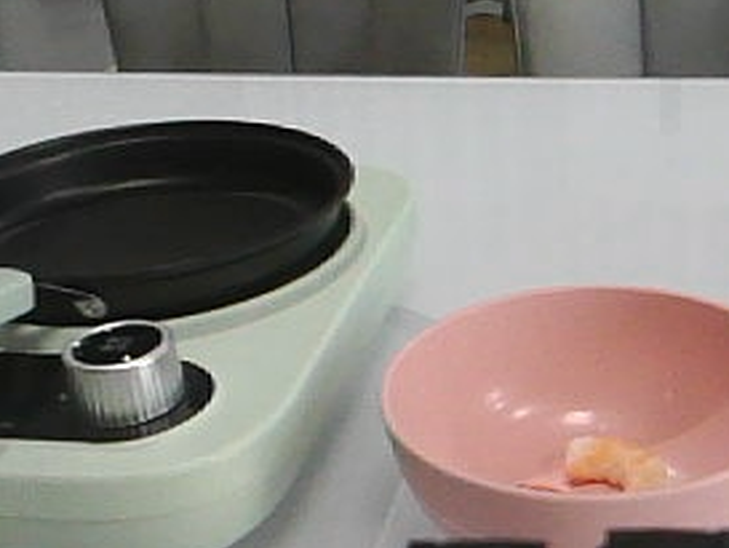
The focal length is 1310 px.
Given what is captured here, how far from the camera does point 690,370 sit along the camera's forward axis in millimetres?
440

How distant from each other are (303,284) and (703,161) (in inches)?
13.40

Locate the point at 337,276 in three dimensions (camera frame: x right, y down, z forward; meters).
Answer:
(-0.009, 0.001, 0.484)

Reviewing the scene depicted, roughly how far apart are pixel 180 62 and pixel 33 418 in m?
1.431

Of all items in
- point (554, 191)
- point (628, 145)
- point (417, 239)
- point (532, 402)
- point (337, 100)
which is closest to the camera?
point (532, 402)

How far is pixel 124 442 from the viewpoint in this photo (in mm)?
392

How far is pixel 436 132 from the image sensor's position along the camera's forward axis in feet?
2.670

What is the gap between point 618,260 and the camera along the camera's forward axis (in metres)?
0.622

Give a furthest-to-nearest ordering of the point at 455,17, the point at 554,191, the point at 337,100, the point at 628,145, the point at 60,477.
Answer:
1. the point at 455,17
2. the point at 337,100
3. the point at 628,145
4. the point at 554,191
5. the point at 60,477

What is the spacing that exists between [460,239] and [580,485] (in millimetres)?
248

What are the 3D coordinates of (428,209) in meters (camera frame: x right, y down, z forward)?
(0.034, -0.034, 0.696)

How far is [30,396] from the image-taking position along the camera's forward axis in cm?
42.0

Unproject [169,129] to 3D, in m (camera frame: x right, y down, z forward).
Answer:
(-0.085, -0.064, 0.599)

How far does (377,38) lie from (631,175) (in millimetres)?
1120

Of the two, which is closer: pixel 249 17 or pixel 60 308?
pixel 60 308

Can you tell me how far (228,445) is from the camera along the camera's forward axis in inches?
15.24

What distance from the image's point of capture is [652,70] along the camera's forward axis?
1310 mm

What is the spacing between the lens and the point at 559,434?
1.464ft

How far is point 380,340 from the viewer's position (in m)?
0.560

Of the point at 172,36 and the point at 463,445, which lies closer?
the point at 463,445

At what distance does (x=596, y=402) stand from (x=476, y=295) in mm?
154

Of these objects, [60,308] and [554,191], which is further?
[554,191]

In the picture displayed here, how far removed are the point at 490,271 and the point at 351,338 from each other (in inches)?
6.58
